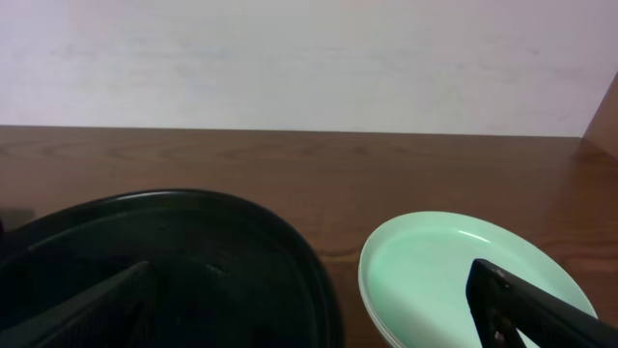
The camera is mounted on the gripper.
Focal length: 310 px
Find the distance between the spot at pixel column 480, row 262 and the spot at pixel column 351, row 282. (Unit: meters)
0.224
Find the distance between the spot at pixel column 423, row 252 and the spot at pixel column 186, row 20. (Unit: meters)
0.496
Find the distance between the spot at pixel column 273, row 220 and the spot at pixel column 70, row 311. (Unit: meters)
0.285
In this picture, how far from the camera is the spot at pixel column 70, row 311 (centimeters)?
6.4
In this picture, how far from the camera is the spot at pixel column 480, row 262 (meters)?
0.090
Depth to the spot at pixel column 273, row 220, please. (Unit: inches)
13.7
